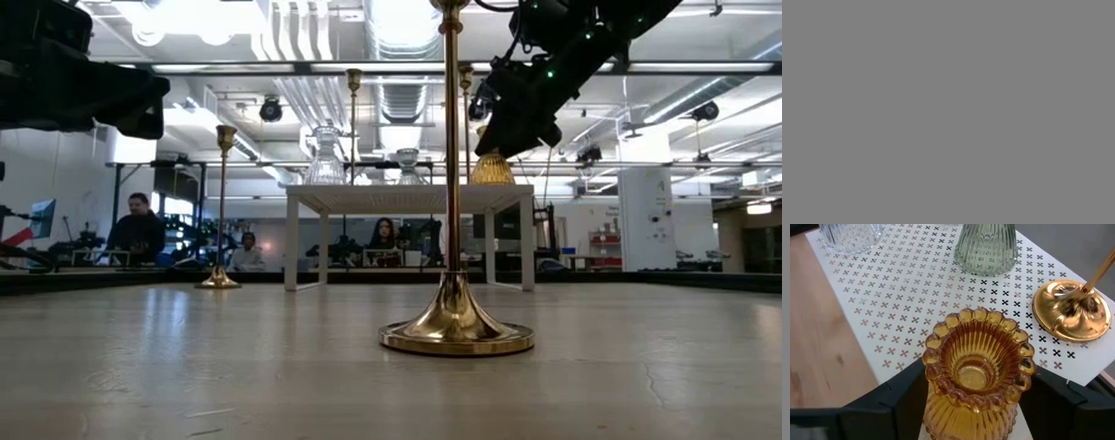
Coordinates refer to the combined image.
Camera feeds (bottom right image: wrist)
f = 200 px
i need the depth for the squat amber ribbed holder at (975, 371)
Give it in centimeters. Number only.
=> 10.4
